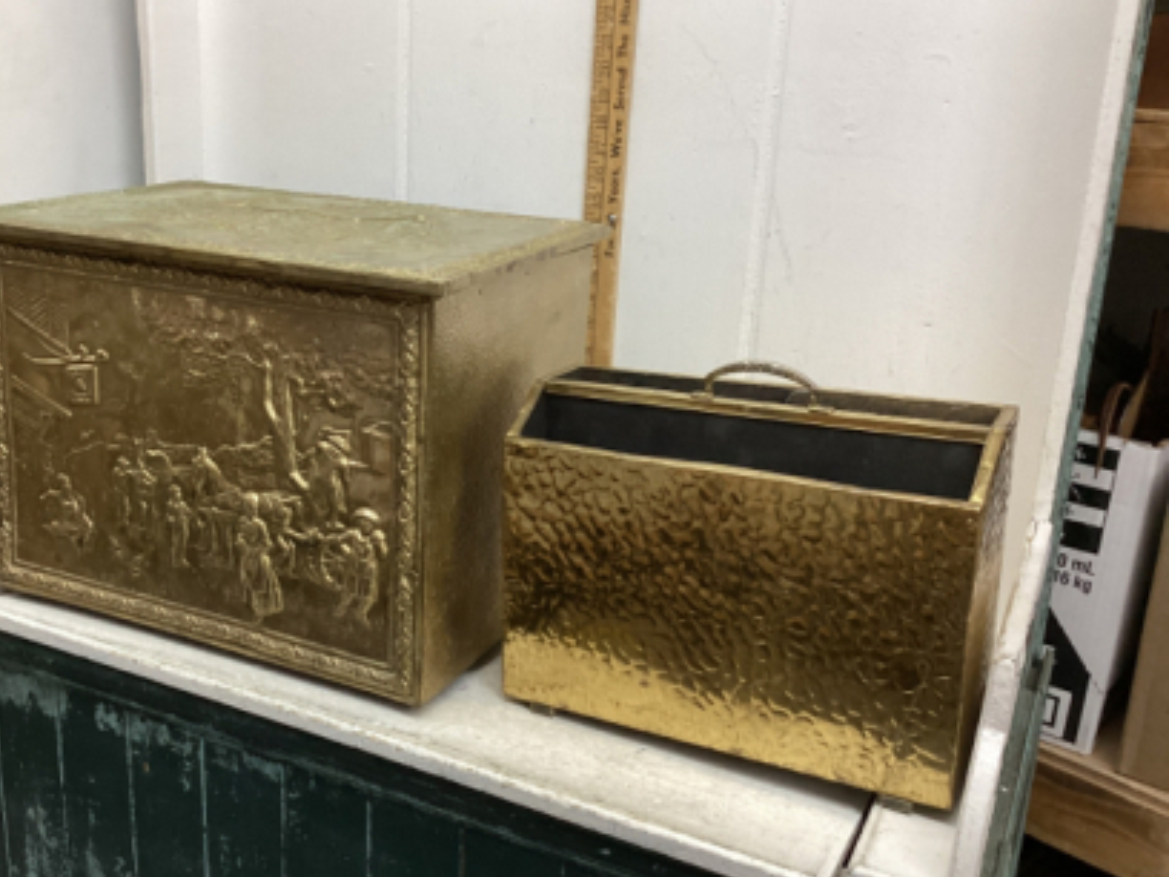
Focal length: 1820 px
Guess how far the brass covered wood box at (267,414) is from the lens.

about 4.5 feet

Could you check which is nearer to the camera, the brass box lid or the brass rack rim at (766,474)?

the brass rack rim

